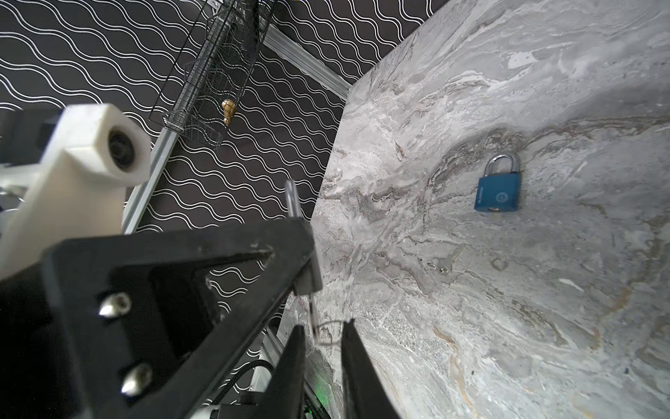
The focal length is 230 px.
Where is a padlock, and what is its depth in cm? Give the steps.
Location: (496, 198)
Opposite edges: (495, 211), (502, 153)
Size in pixels = sqrt((502 - 495)**2 + (211 - 153)**2) = 58 px
Physical size ~ 6.5 cm
Distance = focal length * physical size / size in pixels = 230 * 6.5 / 58 = 25.8 cm
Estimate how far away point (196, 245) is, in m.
0.08
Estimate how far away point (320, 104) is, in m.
0.77
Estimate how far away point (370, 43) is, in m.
0.63
